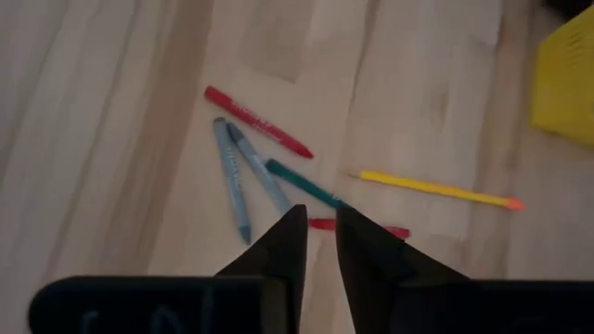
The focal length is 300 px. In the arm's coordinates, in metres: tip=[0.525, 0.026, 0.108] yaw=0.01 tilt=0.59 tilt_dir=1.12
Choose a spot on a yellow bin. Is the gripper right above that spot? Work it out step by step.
Yellow bin: at (566, 83)
Spot straight below the gripper: (271, 222)
Error right in the picture ≈ 0.257 m
Error up in the picture ≈ 0.120 m
Picture right, in the arm's axes = (cos(yaw), sin(yaw)) = (cos(0.01), sin(0.01)) = (1.000, 0.010)
Picture up, in the arm's axes = (-sin(yaw), cos(yaw)) = (-0.010, 1.000)
Move = error right × picture right + error up × picture up = 0.257 × (1.000, 0.010) + 0.120 × (-0.010, 1.000) = (0.256, 0.123) m
Target = tip + move = (0.525, 0.026) + (0.256, 0.123) = (0.781, 0.149) m
Length of the move = √(0.256² + 0.123²) = 0.284 m
Lined up (within 0.02 m)? 0.284 ≥ 0.02, so no
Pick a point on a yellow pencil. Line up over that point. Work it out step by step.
Yellow pencil: at (436, 188)
Spot straight below the gripper: (271, 222)
Error right in the picture ≈ 0.139 m
Error up in the picture ≈ 0.028 m
Picture right, in the arm's axes = (cos(yaw), sin(yaw)) = (cos(0.01), sin(0.01)) = (1.000, 0.010)
Picture up, in the arm's axes = (-sin(yaw), cos(yaw)) = (-0.010, 1.000)
Move = error right × picture right + error up × picture up = 0.139 × (1.000, 0.010) + 0.028 × (-0.010, 1.000) = (0.139, 0.029) m
Target = tip + move = (0.525, 0.026) + (0.139, 0.029) = (0.664, 0.055) m
Length of the move = √(0.139² + 0.029²) = 0.142 m
Lined up before the move (within 0.02 m)? 0.142 ≥ 0.02, so no
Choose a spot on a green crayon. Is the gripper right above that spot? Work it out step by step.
Green crayon: at (297, 181)
Spot straight below the gripper: (271, 222)
Error right in the picture ≈ 0.017 m
Error up in the picture ≈ 0.029 m
Picture right, in the arm's axes = (cos(yaw), sin(yaw)) = (cos(0.01), sin(0.01)) = (1.000, 0.010)
Picture up, in the arm's axes = (-sin(yaw), cos(yaw)) = (-0.010, 1.000)
Move = error right × picture right + error up × picture up = 0.017 × (1.000, 0.010) + 0.029 × (-0.010, 1.000) = (0.017, 0.029) m
Target = tip + move = (0.525, 0.026) + (0.017, 0.029) = (0.542, 0.055) m
Length of the move = √(0.017² + 0.029²) = 0.034 m
Lined up (within 0.02 m)? 0.034 ≥ 0.02, so no
